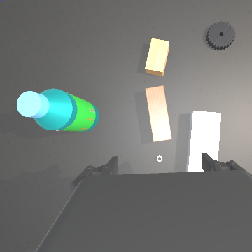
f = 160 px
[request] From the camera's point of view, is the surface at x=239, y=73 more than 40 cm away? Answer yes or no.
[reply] No
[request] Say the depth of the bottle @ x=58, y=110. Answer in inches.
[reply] 9.1 in
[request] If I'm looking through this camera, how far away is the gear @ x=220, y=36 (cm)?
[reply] 27.0 cm
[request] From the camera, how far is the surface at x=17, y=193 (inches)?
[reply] 14.2 in
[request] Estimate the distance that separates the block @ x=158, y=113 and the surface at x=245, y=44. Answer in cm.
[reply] 20.7 cm
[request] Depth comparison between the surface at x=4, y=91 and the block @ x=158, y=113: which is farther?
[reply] The surface at x=4, y=91
